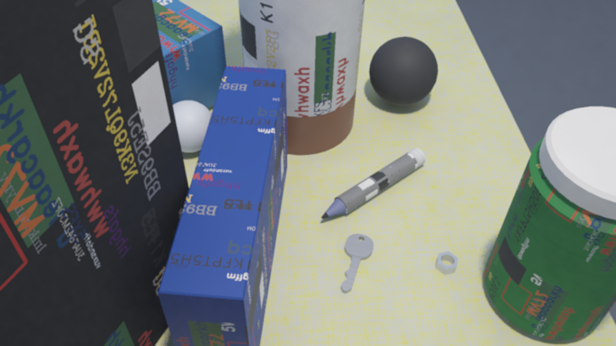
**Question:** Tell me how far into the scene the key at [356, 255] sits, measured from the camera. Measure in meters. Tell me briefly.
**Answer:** Somewhere near 0.395 m.

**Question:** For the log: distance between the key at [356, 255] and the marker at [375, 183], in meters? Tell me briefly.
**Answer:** ~0.060 m

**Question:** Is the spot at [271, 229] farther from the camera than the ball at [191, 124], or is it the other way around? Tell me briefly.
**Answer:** Looks like the ball at [191, 124].

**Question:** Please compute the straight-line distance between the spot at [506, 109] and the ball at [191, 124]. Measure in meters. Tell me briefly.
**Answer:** About 0.265 m, straight-line.

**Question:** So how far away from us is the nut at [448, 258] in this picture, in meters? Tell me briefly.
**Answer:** Close to 0.396 m.

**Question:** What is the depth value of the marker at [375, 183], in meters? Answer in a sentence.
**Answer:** I'd say 0.428 m.

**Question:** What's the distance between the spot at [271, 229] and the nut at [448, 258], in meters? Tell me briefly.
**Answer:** roughly 0.121 m

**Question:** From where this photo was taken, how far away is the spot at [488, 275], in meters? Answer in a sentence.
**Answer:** Its depth is about 0.372 m.

